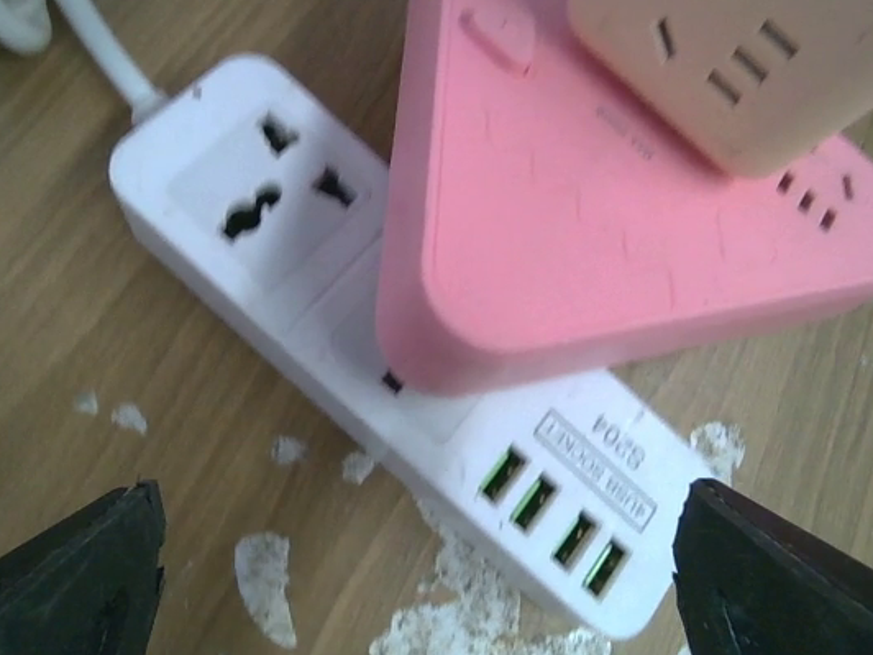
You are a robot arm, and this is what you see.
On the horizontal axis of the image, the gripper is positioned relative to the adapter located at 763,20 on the left.
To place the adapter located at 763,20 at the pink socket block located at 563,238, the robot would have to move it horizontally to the left in the image.
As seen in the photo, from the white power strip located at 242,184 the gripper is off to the right.
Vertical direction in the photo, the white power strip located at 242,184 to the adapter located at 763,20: up.
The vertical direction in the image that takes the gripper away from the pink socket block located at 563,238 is down.
